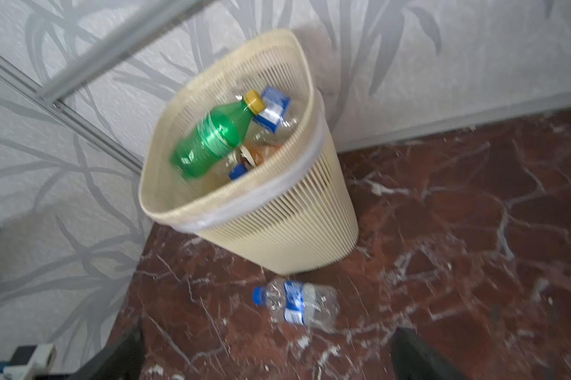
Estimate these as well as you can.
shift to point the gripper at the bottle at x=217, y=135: left by 0.059m and up by 0.004m
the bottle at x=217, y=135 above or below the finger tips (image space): above
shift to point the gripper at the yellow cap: left by 0.013m and up by 0.042m
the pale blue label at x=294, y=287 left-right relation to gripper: right
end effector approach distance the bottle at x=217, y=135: 0.273m
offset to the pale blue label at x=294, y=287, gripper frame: right by 0.054m, down by 0.230m and forward by 0.249m
